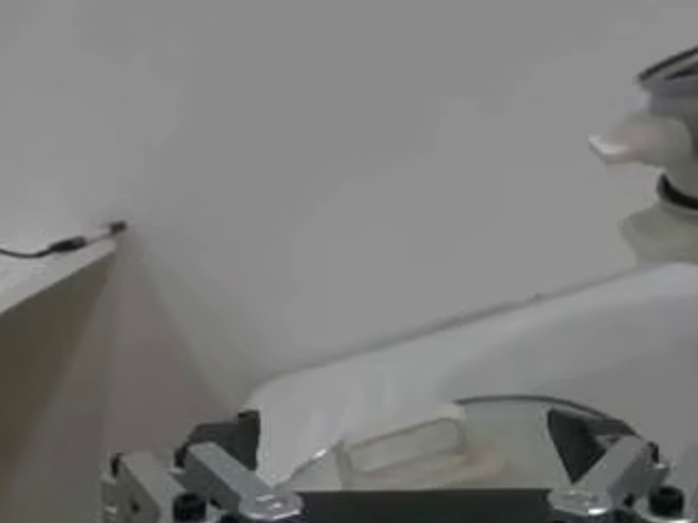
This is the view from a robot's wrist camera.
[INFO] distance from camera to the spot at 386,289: 77.7 cm.
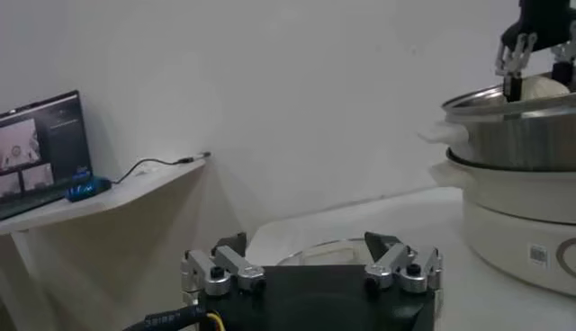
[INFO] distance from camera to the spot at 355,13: 65.2 cm.
